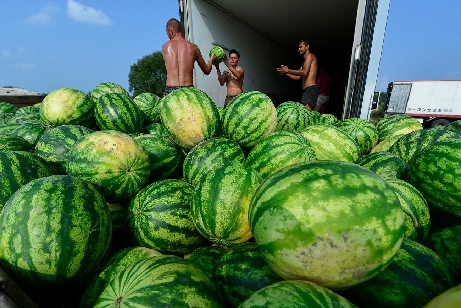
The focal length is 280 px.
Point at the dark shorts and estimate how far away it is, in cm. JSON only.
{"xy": [173, 88], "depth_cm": 319.4}
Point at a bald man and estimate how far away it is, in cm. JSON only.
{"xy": [181, 58], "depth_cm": 319.6}
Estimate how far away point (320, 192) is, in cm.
99.6
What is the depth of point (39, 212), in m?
1.13
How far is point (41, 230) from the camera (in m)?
1.11
